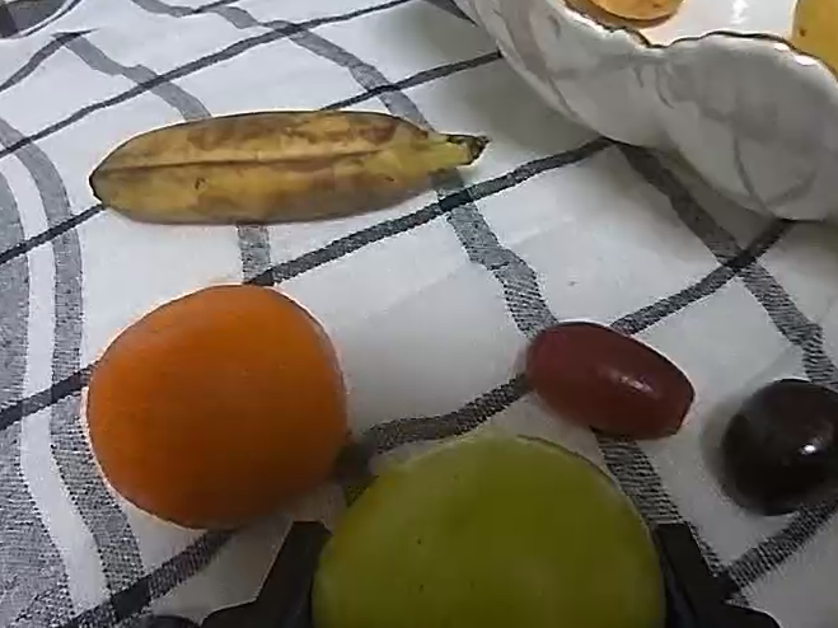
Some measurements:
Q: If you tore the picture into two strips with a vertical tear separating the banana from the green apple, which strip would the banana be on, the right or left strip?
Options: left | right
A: left
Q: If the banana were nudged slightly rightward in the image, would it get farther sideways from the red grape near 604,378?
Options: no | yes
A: no
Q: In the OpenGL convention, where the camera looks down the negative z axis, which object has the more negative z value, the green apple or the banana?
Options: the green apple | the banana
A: the banana
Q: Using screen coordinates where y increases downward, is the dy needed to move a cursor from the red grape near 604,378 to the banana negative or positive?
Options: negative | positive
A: negative
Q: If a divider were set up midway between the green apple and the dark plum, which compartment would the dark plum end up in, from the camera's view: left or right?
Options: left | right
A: right
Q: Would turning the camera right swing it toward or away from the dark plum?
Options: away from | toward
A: toward
